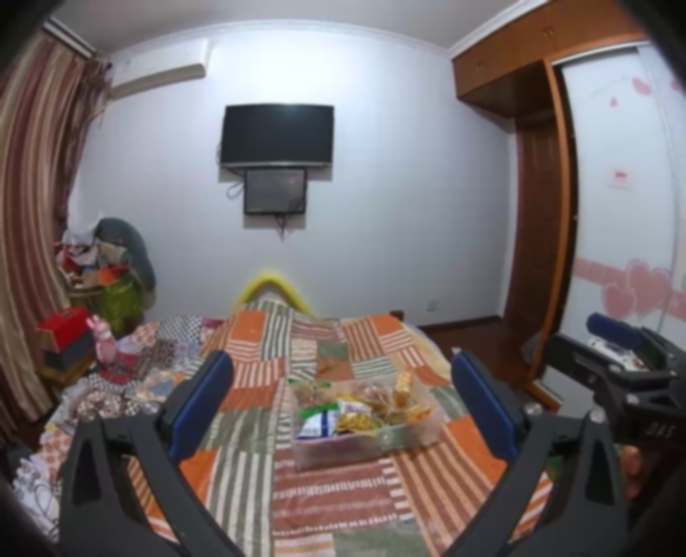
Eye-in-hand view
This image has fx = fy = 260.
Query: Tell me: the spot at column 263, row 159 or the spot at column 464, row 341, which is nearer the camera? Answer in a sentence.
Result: Of the two, the spot at column 263, row 159 and the spot at column 464, row 341, the one nearest the camera is the spot at column 263, row 159.
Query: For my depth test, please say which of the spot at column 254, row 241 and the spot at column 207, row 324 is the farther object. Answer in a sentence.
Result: Of the pair the spot at column 254, row 241 and the spot at column 207, row 324, the one farther out is the spot at column 254, row 241.
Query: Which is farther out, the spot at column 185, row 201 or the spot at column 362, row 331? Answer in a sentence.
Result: For the spot at column 185, row 201 versus the spot at column 362, row 331, the deeper object is the spot at column 185, row 201.
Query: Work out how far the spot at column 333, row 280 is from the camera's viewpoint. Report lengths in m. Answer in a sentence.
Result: The range from the camera to the spot at column 333, row 280 is 1.86 m.
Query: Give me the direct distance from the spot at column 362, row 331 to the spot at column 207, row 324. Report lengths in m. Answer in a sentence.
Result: Going straight from the spot at column 362, row 331 to the spot at column 207, row 324 covers 0.70 m.
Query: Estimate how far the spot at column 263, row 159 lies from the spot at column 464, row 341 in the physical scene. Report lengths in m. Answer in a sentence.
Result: The distance of the spot at column 464, row 341 from the spot at column 263, row 159 is about 2.03 m.
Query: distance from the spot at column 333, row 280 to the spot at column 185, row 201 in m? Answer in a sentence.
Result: The spot at column 333, row 280 and the spot at column 185, row 201 sit about 1.18 m from each other.
